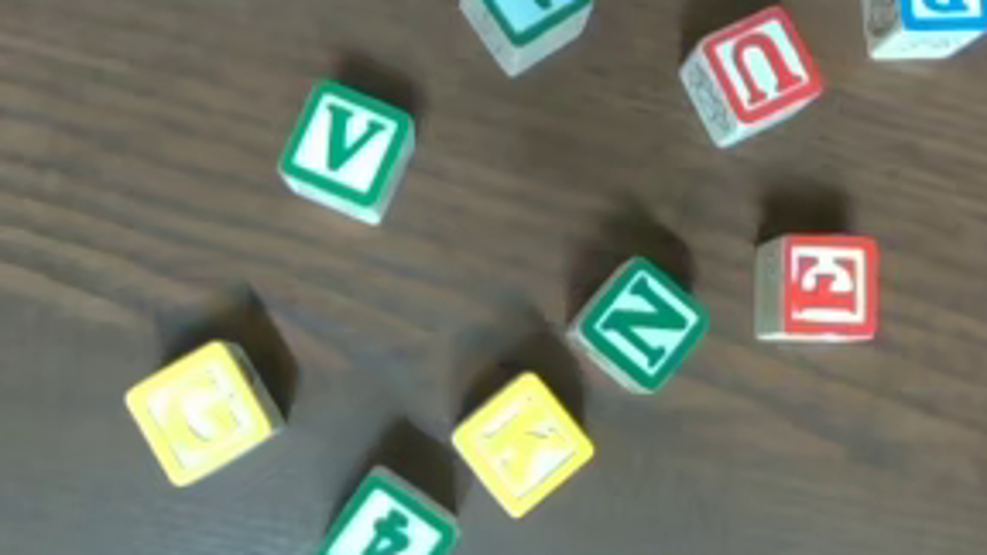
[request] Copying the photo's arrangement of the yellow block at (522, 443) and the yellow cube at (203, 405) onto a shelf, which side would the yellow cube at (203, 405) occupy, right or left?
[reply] left
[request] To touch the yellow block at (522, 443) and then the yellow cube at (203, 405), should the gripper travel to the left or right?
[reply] left
